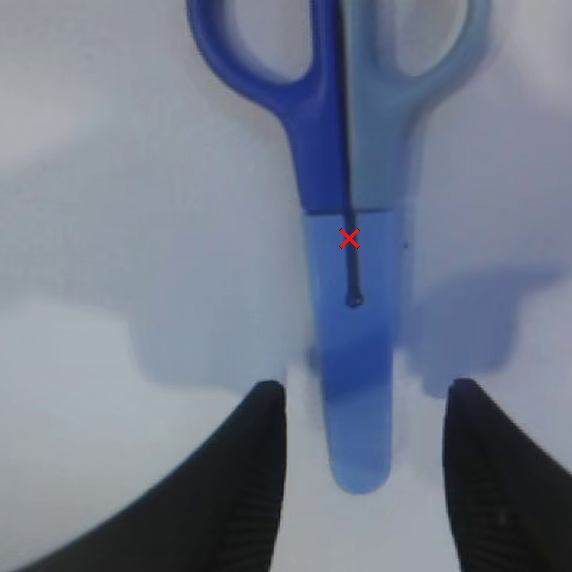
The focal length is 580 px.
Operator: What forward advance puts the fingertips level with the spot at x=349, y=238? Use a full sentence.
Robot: Depth-wise, along the approach, the spot at x=349, y=238 lies in front of the fingers by 0.9 centimetres.
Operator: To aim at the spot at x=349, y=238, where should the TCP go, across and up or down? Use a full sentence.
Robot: Aligning the claw with the spot at x=349, y=238 in the end effector's frame takes 0.4 centimetres to the left and 3.7 centimetres up.
